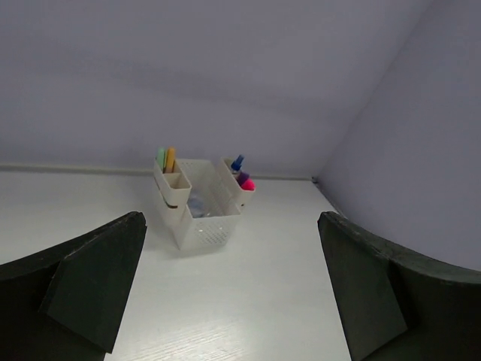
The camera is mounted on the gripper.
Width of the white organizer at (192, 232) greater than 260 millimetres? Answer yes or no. No
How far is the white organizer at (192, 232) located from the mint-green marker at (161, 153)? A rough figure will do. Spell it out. One hundred seventy-seven millimetres
